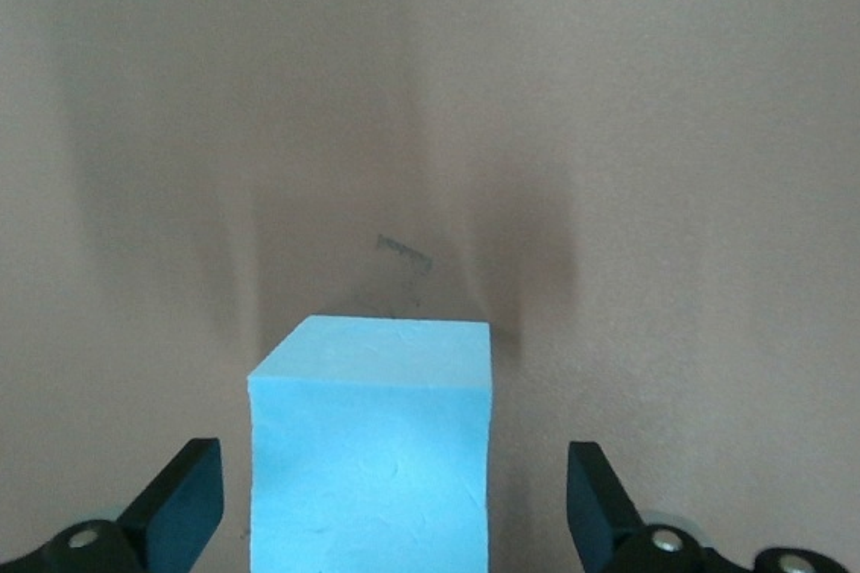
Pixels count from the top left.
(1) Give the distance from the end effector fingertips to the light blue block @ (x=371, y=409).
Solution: approximately 0.039 metres
